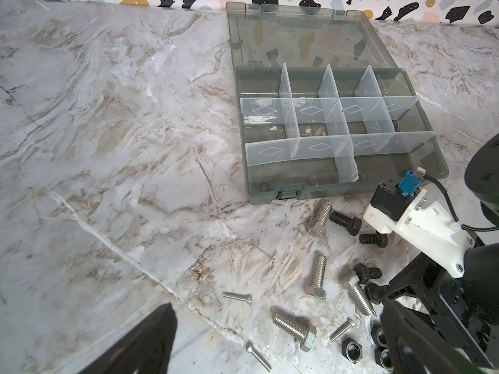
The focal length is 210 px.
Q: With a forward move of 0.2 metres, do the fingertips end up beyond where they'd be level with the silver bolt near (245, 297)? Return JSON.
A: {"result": true}
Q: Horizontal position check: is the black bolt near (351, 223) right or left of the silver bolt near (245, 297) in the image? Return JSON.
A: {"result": "right"}
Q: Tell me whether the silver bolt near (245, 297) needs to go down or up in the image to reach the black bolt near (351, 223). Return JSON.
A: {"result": "up"}
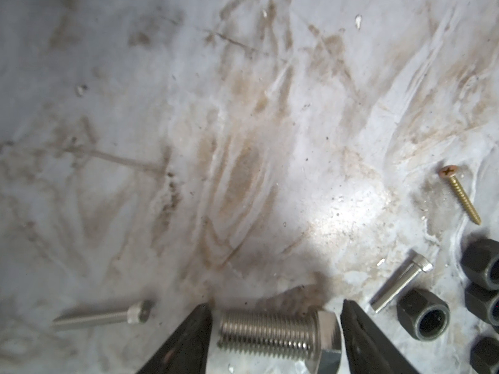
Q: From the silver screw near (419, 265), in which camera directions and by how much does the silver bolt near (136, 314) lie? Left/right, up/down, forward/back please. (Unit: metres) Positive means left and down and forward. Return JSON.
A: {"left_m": 0.126, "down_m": 0.013, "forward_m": -0.018}
